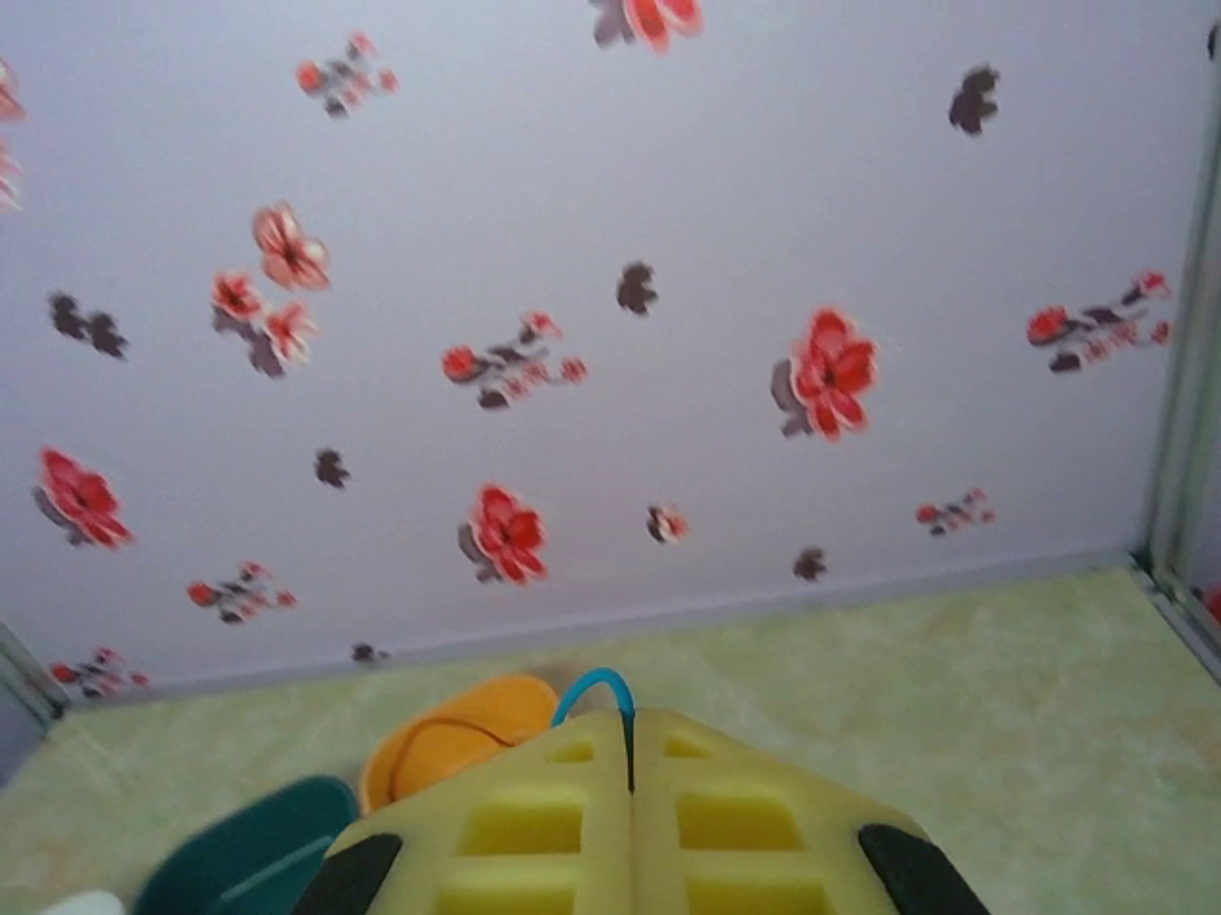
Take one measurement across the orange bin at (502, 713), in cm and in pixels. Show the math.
True span: about 16.3 cm
Opposite edges: (358, 780), (552, 689)
Span in the image = sqrt((552 - 358)^2 + (780 - 689)^2) = 214 px
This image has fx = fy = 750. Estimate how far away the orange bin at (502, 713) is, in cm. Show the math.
Depth = focal length * true span / span in the image = 750 * 16.3 / 214 = 57.1 cm
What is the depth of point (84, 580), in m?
0.781
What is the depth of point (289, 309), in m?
0.615
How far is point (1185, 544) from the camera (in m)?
0.645
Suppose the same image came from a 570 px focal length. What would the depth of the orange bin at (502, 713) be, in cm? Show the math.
Depth = focal length * true span / span in the image = 570 * 16.3 / 214 = 43.4 cm
